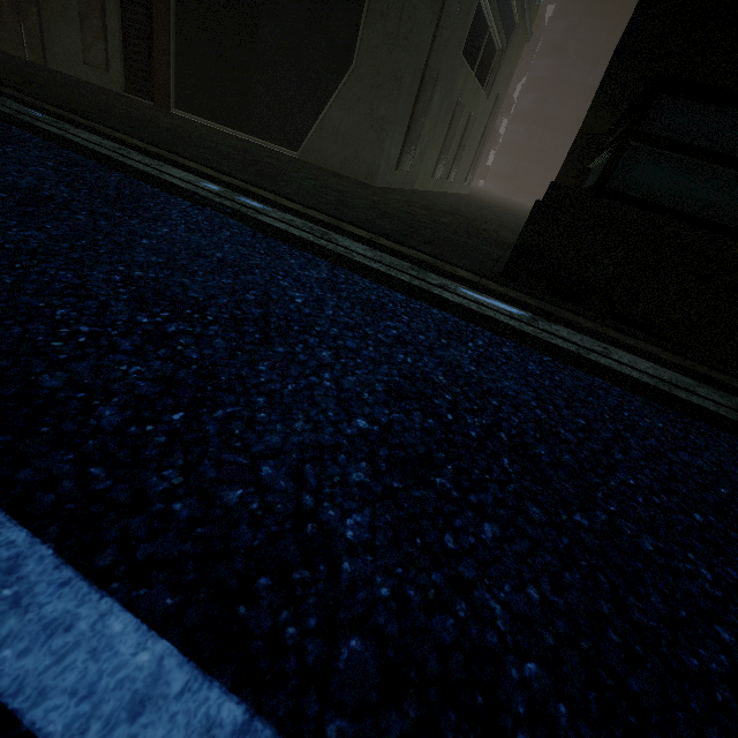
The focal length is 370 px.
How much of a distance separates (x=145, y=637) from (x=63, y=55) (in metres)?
16.3

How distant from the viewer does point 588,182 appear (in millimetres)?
5867

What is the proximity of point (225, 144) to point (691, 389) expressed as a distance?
8.21 metres

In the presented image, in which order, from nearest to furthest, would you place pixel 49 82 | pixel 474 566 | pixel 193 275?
1. pixel 474 566
2. pixel 193 275
3. pixel 49 82

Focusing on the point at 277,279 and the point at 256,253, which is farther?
the point at 256,253

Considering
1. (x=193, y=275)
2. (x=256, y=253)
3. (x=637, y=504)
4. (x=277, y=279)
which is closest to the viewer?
(x=637, y=504)

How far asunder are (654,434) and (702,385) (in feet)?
5.31

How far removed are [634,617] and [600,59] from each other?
50020 mm

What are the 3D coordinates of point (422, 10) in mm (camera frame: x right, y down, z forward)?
(1027, -6857, 7066)

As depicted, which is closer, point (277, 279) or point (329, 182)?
point (277, 279)

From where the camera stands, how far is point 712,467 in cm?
188

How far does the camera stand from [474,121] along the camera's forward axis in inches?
535

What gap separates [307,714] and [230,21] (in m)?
12.1

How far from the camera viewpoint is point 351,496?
1.11 m

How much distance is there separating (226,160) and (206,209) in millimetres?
2946

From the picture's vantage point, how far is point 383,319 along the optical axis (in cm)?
229

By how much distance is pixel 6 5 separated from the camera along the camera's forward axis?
10750 mm

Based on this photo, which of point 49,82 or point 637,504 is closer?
point 637,504

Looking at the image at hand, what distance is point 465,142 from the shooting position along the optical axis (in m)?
13.7

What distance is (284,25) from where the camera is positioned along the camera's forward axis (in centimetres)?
811

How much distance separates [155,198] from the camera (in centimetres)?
307

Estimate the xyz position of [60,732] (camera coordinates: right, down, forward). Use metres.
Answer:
(-0.48, 0.57, 0.58)

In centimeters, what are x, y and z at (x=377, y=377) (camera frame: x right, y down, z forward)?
(4, 4, 171)
